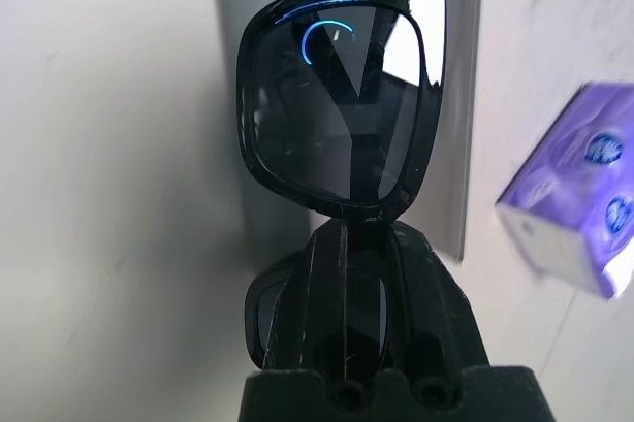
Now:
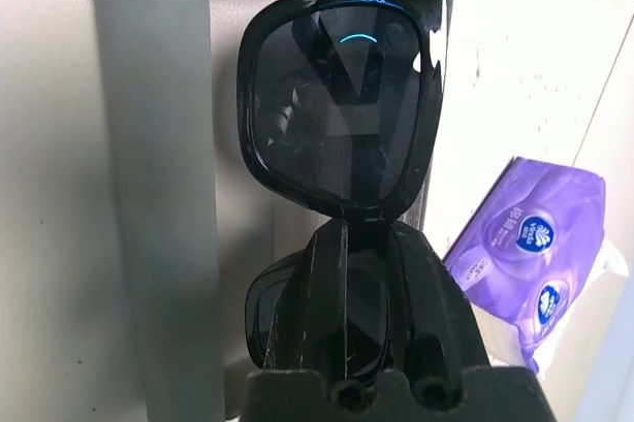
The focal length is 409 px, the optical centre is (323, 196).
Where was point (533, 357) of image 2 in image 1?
[606, 270]
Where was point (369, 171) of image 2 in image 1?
moved
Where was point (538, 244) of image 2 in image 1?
[606, 157]
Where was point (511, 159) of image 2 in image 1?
[580, 87]
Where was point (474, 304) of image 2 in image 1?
[538, 218]
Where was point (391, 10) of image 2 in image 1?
moved
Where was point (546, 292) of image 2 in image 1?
[615, 203]
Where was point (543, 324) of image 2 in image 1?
[614, 234]
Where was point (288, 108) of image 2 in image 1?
moved
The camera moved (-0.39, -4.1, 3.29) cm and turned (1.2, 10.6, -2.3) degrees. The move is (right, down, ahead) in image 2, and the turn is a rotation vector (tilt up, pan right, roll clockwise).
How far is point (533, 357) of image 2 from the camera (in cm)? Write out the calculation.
Match in image 1: (606, 270)
Lens distortion: small
Corrected for the turn = (606, 270) rotated by (-1.2, -10.6, 2.3) degrees = (504, 280)
Parallax in y = 280 - 357 = -77 px
Pixels from centre = 280 - 196 = 84 px
Depth = (focal length × move down - pixels from centre × move ahead) / parallax = (409 × (-4.1) - 84 × 3.29) / (-77) = (-1676.9 - 276.36) / (-77) = -1953.26 / (-77) = 25.4 cm
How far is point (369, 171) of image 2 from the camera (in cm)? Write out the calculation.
Match in image 1: it moved, so can't triangulate
Depth ≈ 11.2 cm
